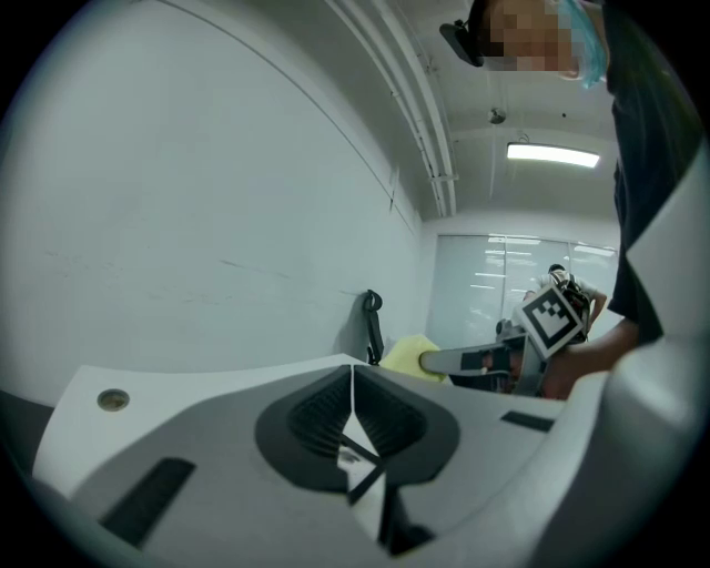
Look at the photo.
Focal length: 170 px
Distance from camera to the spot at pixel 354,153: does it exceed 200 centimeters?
no
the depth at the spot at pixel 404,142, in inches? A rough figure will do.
76 inches
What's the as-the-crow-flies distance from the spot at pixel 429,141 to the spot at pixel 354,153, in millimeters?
936 millimeters
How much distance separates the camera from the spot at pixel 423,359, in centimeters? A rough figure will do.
20 centimeters
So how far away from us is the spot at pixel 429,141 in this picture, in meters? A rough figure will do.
1.34 meters
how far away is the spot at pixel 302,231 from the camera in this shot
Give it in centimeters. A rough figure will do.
84 centimeters
